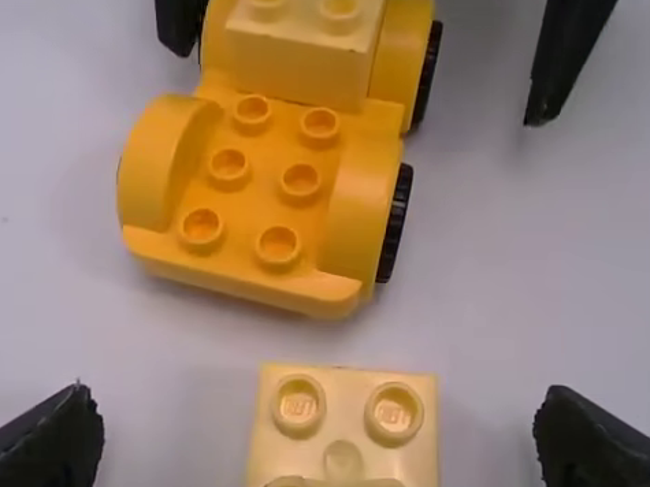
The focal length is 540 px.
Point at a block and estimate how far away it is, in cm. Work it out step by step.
Position in the image: (342, 469)
Edges: (249, 454), (437, 454)
Size in pixels = 437 − 249 = 188 px
Real size ≈ 3.1 cm
Depth = focal length × real size / size in pixels = 540 × 3.1 / 188 = 8.9 cm
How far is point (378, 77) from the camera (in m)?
0.123
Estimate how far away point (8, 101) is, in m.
0.158
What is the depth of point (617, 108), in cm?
15.7
